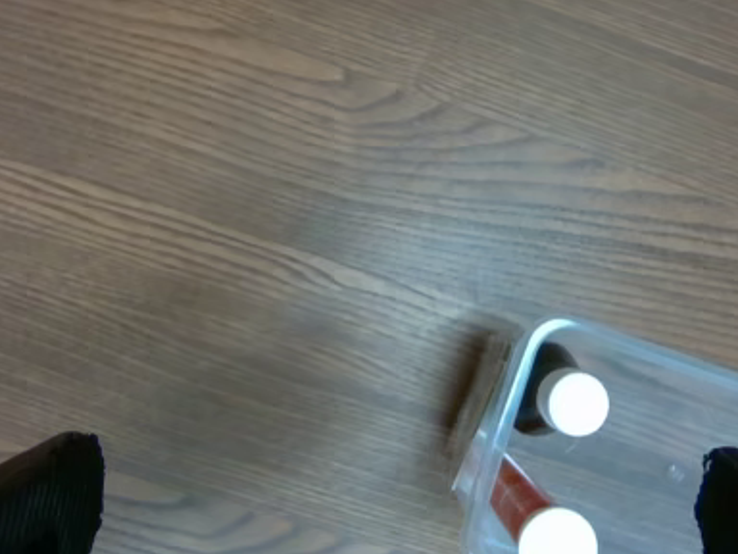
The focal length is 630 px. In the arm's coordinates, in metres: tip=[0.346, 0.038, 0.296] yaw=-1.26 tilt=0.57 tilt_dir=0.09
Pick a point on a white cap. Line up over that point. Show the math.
White cap: pixel (556, 547)
Spot straight below the gripper: (329, 346)
Offset right in the image ~ 0.094 m
Offset up in the image ~ -0.076 m
Image right, in the arm's axes = (cos(yaw), sin(yaw)) = (cos(-1.26), sin(-1.26)) = (0.306, -0.952)
Image up, in the arm's axes = (-sin(yaw), cos(yaw)) = (0.952, 0.306)
Move = offset right * image right + offset up * image up = 0.094 * (0.306, -0.952) + (-0.076) * (0.952, 0.306) = (-0.044, -0.113) m
New position = tip + move = (0.346, 0.038) + (-0.044, -0.113) = (0.302, -0.075) m
Distance to move = sqrt((-0.044)**2 + (-0.113)**2) = 0.121 m
Lined up before the move (within 0.02 m)? 0.121 >= 0.02, so no
